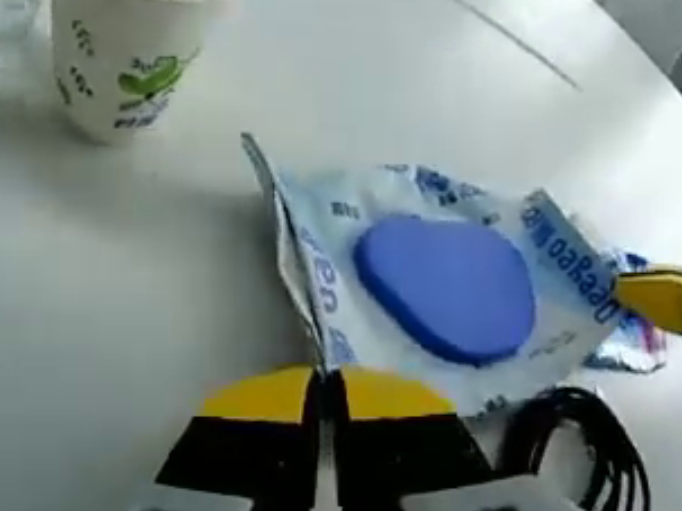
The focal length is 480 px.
(1) How far is the point at 237,201 from me, looking through this camera?
Solution: 18.7 centimetres
(2) Checking: how far is the point at 82,383 from my camera right now?
Solution: 12.8 centimetres
(3) What is the true 3D distance from the point at 651,352 to the point at 363,50?
Solution: 32.6 centimetres
(4) Can you tell how far the point at 363,50 is from the camera?
Solution: 27.9 centimetres
(5) Can you tell how far the point at 388,359 is from the camera?
Solution: 16.0 centimetres
(6) Depth reading at the point at 7,419?
Solution: 11.1 centimetres
(7) Is the point at 651,352 nearer than 20 centimetres to the camera or not?
Solution: No
